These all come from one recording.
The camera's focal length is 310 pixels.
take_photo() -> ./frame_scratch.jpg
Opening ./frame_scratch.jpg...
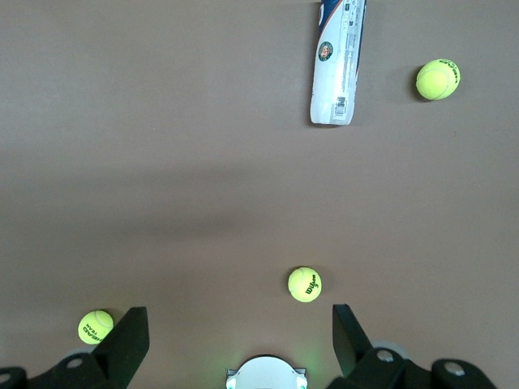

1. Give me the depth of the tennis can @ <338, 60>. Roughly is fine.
It's about 0.51 m away.
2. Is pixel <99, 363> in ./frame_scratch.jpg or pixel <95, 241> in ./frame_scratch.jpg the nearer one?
Pixel <99, 363> in ./frame_scratch.jpg.
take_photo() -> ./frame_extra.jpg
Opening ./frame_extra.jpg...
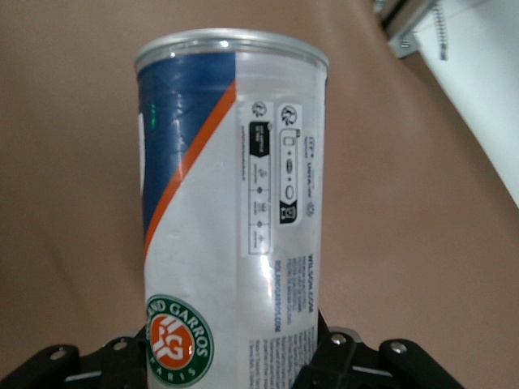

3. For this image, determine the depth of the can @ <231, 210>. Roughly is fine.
I'd estimate 0.09 m.
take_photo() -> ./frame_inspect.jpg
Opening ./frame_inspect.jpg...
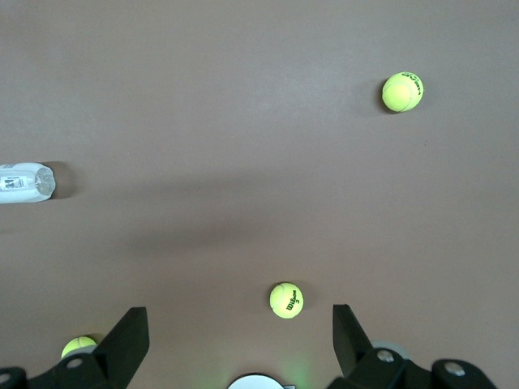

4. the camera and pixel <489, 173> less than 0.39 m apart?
No.
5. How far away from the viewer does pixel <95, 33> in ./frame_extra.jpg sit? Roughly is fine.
0.36 m from the camera.
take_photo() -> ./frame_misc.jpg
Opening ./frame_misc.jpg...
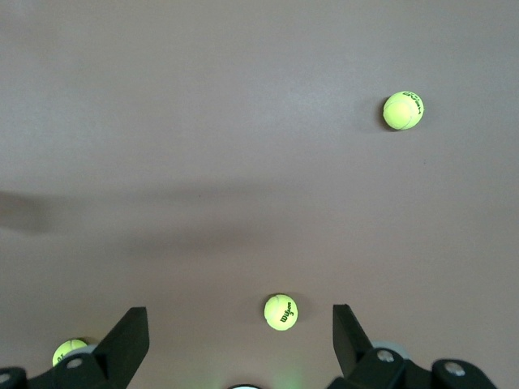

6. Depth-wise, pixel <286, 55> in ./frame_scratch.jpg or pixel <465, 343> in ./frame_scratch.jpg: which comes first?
Pixel <286, 55> in ./frame_scratch.jpg is nearer the lens.
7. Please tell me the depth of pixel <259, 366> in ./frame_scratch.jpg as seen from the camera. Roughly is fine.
It's roughly 0.70 m from the lens.
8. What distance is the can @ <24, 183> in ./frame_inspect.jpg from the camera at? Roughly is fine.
Maybe 0.55 m.
